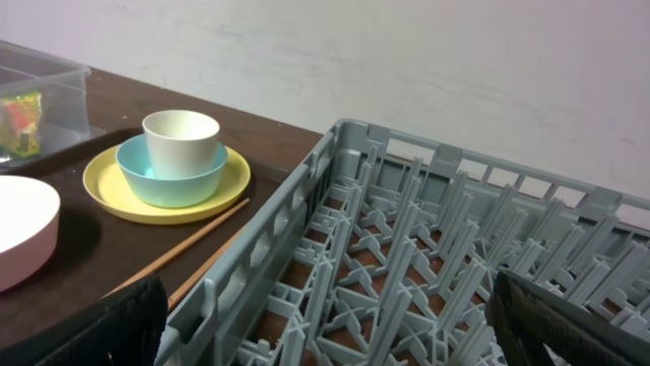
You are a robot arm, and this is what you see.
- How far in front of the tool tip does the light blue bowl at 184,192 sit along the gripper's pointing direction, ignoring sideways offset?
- 24.2 cm
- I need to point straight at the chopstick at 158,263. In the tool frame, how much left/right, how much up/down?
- left: 14.8 cm, down: 11.9 cm
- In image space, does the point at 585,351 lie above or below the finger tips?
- below
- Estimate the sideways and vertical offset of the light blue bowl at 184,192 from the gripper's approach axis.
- left: 14.9 cm, down: 8.5 cm
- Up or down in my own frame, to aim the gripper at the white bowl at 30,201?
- down
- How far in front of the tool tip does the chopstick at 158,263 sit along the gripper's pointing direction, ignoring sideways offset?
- 16.6 cm
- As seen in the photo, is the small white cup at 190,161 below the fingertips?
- no
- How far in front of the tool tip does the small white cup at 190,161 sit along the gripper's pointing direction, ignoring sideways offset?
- 24.8 cm
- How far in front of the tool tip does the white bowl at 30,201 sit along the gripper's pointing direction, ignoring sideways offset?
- 18.7 cm
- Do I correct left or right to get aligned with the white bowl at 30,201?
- left
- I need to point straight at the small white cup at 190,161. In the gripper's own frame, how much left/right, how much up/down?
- left: 13.9 cm, down: 5.2 cm
